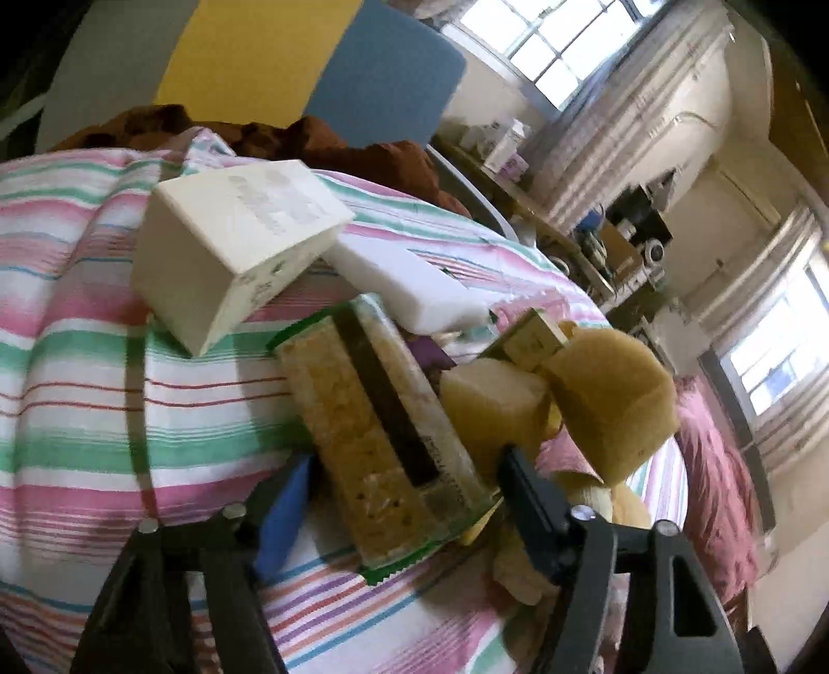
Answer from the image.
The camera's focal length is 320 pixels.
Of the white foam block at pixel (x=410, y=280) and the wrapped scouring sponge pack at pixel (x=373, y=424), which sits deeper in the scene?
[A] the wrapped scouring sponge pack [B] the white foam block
[B] the white foam block
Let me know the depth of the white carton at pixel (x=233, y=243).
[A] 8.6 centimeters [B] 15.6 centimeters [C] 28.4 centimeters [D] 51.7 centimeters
[A] 8.6 centimeters
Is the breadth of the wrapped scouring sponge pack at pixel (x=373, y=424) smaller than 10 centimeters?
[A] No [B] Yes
[B] Yes
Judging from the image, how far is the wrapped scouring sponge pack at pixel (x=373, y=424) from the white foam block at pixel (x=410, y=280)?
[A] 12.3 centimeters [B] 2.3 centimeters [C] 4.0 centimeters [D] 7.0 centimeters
[D] 7.0 centimeters
